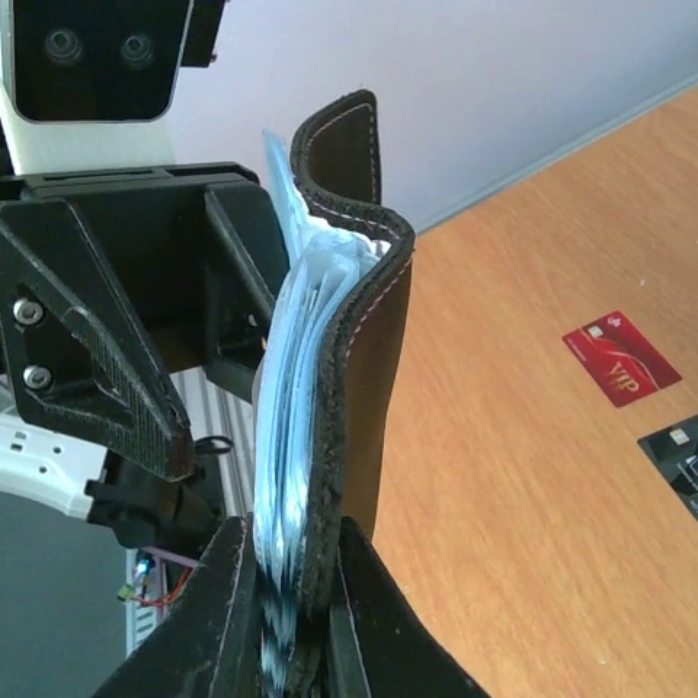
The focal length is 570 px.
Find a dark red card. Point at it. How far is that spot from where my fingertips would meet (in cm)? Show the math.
Where the fingertips would meet: at (289, 547), depth ≈ 9.5 cm
Dark red card: at (627, 367), depth ≈ 46.8 cm
Forward = object depth - fingertip depth = 46.8 - 9.5 = 37.3 cm
Right of the fingertips ≈ 28.1 cm
Down from the fingertips ≈ -1.5 cm
Total distance = √(forward² + right² + down²) = √(37.3² + 28.1² + (-1.5)²) = 46.7 cm
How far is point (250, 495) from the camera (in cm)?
56.8
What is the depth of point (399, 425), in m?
0.537
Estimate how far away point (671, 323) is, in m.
0.471
